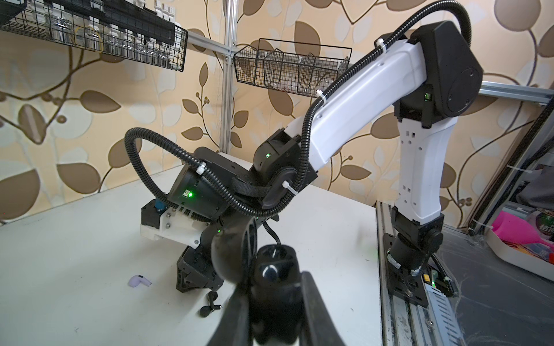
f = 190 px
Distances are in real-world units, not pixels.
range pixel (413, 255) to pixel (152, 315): 48.9 cm
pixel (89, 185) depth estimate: 51.5 cm
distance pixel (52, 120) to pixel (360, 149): 86.0 cm
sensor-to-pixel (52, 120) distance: 42.4 cm
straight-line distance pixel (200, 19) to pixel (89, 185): 60.4 cm
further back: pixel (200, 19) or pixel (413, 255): Pixel (200, 19)
